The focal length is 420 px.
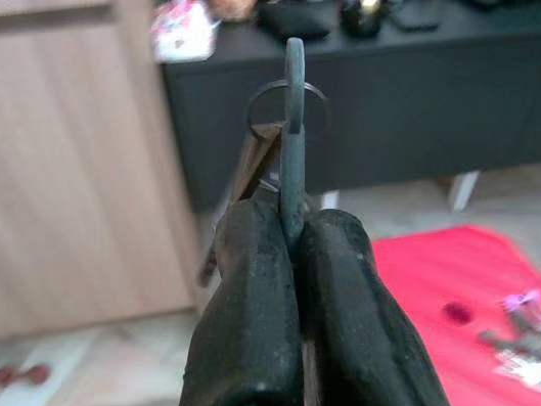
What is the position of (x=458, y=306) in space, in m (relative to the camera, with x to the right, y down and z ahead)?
(0.217, 0.119, 0.481)

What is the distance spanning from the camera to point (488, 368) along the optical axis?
0.424 metres

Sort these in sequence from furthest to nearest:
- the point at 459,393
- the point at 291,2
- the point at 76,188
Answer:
the point at 291,2
the point at 76,188
the point at 459,393

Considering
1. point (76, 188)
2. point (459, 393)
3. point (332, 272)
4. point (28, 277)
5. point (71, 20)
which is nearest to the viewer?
point (332, 272)

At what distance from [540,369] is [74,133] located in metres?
0.622

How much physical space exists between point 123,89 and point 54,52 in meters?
0.087

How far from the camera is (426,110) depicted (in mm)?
871

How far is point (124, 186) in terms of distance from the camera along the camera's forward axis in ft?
2.115

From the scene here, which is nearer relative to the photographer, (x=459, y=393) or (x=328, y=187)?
(x=459, y=393)

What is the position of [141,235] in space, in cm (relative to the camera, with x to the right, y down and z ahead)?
(-22.6, 5.7, 72.3)

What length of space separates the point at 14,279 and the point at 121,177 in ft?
1.026

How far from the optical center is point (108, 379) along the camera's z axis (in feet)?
2.823

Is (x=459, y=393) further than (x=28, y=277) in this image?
No

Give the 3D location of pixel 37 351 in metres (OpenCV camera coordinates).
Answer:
(-0.523, 0.333, 0.908)

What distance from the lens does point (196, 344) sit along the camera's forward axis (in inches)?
2.56

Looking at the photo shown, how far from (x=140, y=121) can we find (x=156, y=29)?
0.670 feet

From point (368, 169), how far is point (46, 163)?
64.5 cm

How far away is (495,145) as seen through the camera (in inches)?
37.97

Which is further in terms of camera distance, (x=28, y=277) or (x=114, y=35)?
(x=28, y=277)

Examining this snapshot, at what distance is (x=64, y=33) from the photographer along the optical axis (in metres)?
0.477

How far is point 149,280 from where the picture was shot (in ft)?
2.658

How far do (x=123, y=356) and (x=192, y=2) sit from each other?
735 millimetres

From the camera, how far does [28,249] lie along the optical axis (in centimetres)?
69.2
